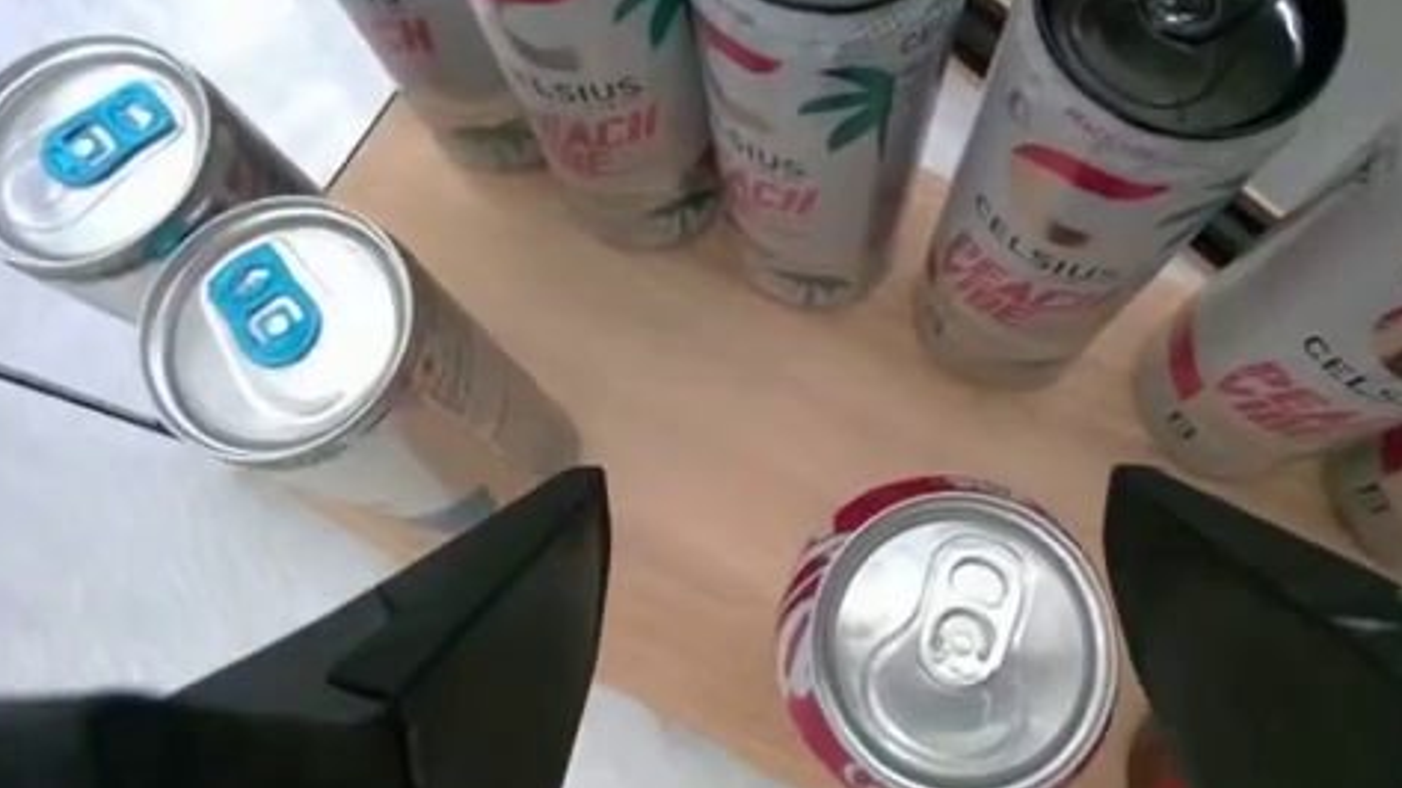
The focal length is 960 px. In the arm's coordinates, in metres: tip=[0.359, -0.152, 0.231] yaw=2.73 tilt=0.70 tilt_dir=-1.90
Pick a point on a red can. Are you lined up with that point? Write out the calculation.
Red can: at (952, 638)
Spot straight below the gripper: (851, 587)
Offset right in the picture ≈ 0.018 m
Offset up in the picture ≈ -0.009 m
Picture right, in the arm's axes = (cos(yaw), sin(yaw)) = (cos(2.73), sin(2.73)) = (-0.916, 0.400)
Picture up, in the arm's axes = (-sin(yaw), cos(yaw)) = (-0.400, -0.916)
Move = offset right * picture right + offset up * picture up = 0.018 * (-0.916, 0.400) + (-0.009) * (-0.400, -0.916) = (-0.013, 0.015) m
Target = tip + move = (0.359, -0.152) + (-0.013, 0.015) = (0.346, -0.137) m
Distance to move = sqrt((-0.013)^2 + 0.015^2) = 0.01985 m
Lined up (within 0.02 m)? 0.01985 < 0.02, so yes
